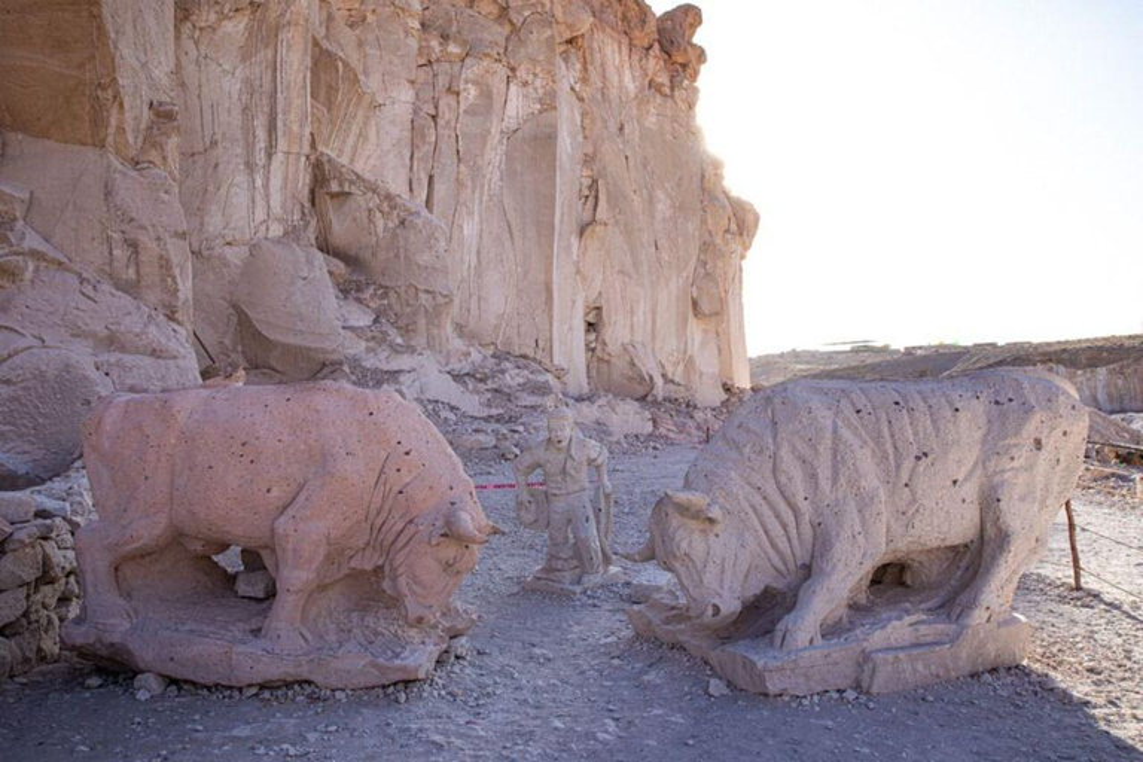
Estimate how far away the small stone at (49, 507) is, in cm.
450.8
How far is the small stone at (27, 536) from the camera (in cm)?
415.4
